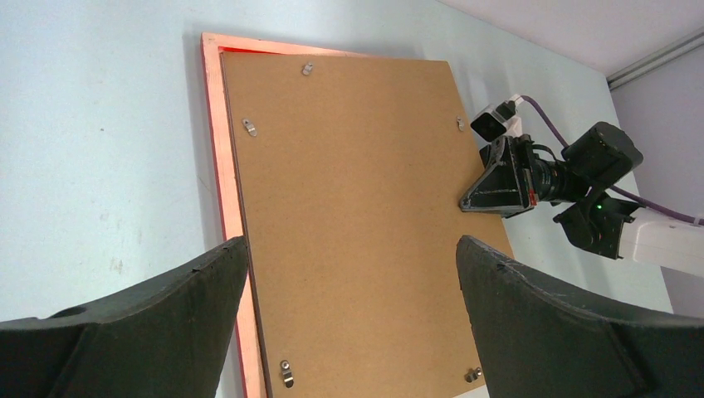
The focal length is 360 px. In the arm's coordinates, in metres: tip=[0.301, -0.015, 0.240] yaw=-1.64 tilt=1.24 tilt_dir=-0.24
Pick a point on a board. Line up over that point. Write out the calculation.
Board: at (357, 207)
Spot straight below the gripper: (255, 288)
Gap right in the picture ≈ 0.102 m
Gap up in the picture ≈ 0.090 m
Picture right, in the arm's axes = (cos(yaw), sin(yaw)) = (cos(-1.64), sin(-1.64)) = (-0.069, -0.998)
Picture up, in the arm's axes = (-sin(yaw), cos(yaw)) = (0.998, -0.069)
Move = gap right * picture right + gap up * picture up = 0.102 * (-0.069, -0.998) + 0.090 * (0.998, -0.069) = (0.083, -0.108) m
Goal = tip + move = (0.301, -0.015) + (0.083, -0.108) = (0.384, -0.123) m
Distance to move = sqrt(0.083^2 + (-0.108)^2) = 0.136 m
Lined up to begin with (within 0.02 m)? 0.136 >= 0.02, so no
